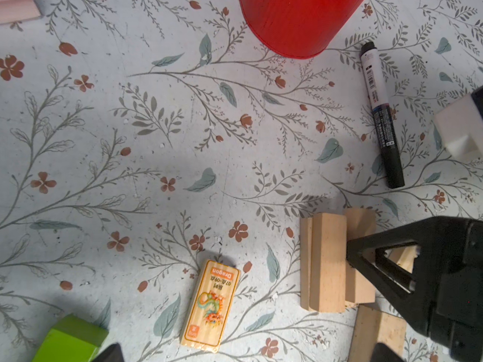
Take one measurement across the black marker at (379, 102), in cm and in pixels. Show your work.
Physical span ≈ 14.6 cm
Edges: (366, 42), (398, 188)
Apparent span = √((398 - 366)² + (188 - 42)²) = 149 px
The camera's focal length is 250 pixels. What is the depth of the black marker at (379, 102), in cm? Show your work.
Depth = focal length × physical span / apparent span = 250 × 14.6 / 149 = 24.5 cm
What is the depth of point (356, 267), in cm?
20.0
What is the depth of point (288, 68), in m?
0.244
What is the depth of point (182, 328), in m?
0.193
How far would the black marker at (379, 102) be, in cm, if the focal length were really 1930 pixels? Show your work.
Depth = focal length × physical span / apparent span = 1930 × 14.6 / 149 = 189.1 cm
